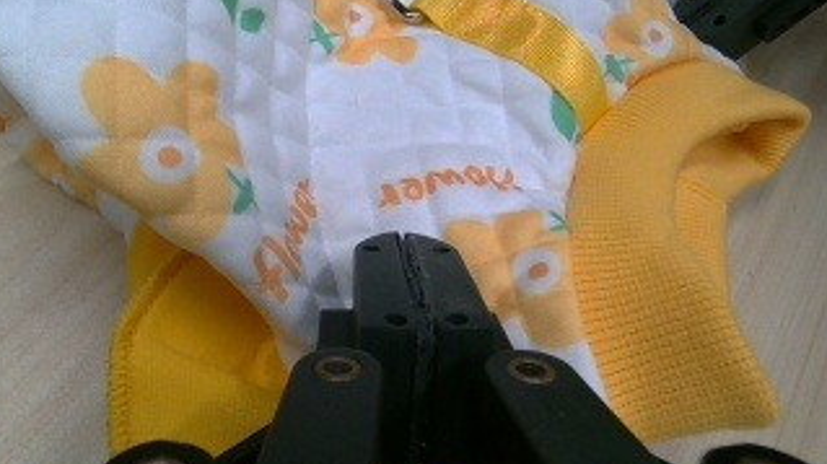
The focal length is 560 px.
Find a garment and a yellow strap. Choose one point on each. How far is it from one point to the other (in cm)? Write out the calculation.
Garment: pixel (270, 125), depth: about 10.8 cm
Yellow strap: pixel (483, 14), depth: about 13.8 cm
Difference in the image plane: about 5.9 cm
Depth difference = 13.8 - 10.8 = 3.0 cm
Total distance = sqrt(difference in the image plane^2 + depth difference^2) = sqrt(5.9^2 + 3.0^2) = 6.6 cm
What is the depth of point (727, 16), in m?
0.161
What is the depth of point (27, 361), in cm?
10.8
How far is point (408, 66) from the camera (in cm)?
13.2
